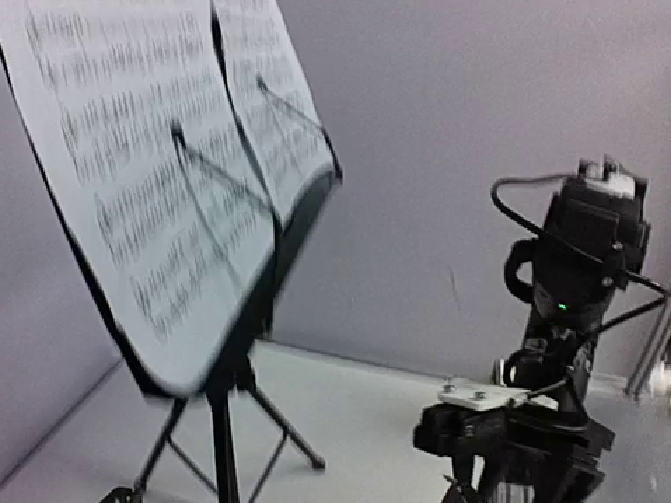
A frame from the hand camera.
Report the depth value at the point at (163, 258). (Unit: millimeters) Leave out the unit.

226

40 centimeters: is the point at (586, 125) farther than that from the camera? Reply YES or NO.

YES

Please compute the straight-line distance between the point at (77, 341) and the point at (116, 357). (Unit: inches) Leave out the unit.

5.1

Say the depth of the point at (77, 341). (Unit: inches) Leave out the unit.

30.4

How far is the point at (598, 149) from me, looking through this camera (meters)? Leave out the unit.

0.686

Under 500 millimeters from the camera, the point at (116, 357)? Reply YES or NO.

NO

